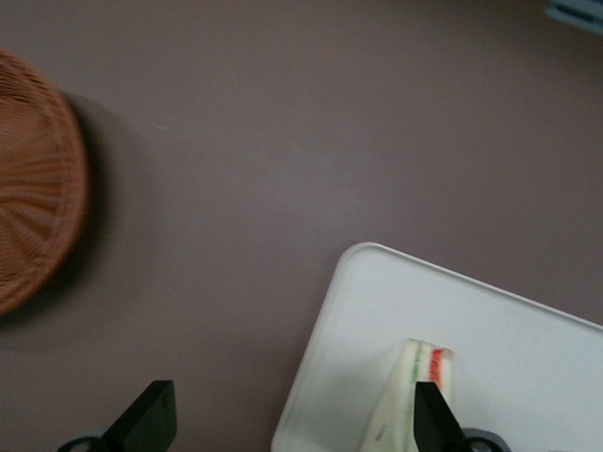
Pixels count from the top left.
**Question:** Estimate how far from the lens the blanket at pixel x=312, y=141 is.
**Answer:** can't see any blanket

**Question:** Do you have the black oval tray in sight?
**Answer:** no

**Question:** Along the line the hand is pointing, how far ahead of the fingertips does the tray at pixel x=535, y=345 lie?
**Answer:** 24.8 cm

